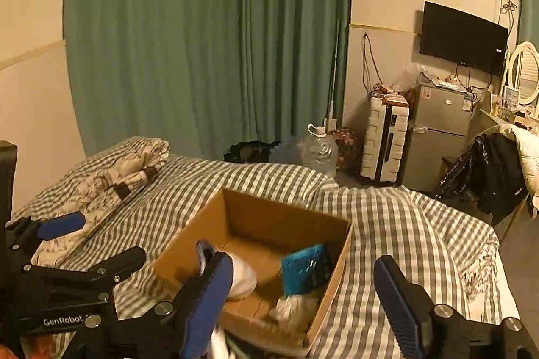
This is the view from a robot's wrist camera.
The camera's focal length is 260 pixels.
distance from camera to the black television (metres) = 1.44
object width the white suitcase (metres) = 0.27
